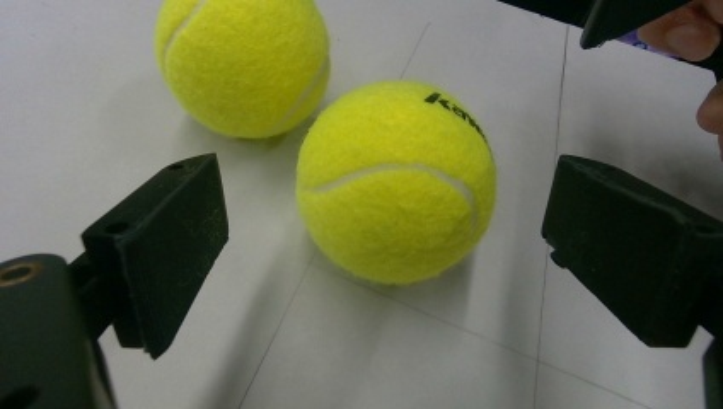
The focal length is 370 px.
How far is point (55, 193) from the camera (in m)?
0.140
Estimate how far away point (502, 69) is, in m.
0.233
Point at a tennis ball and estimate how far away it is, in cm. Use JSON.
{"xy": [394, 171], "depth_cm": 9.7}
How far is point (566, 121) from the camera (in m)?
0.214
